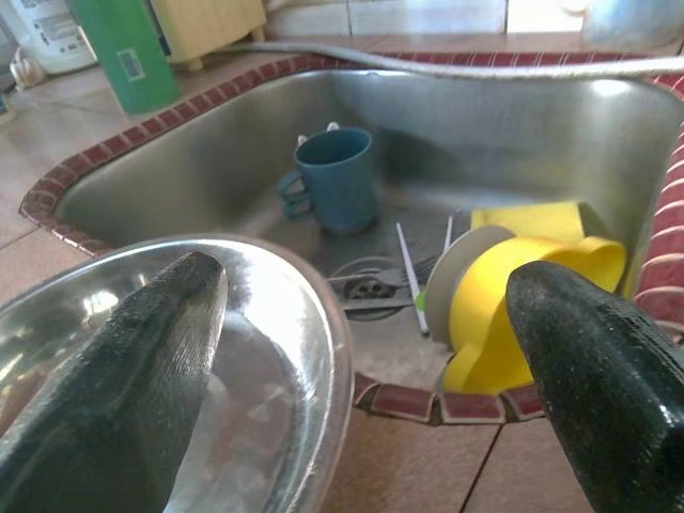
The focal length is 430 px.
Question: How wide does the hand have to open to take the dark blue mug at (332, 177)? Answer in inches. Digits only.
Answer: 4.0

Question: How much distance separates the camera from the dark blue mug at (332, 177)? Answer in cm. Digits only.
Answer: 42.4

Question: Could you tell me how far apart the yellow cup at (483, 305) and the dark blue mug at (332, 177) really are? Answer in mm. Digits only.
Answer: 219

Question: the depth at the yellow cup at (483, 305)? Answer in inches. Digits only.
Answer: 10.1

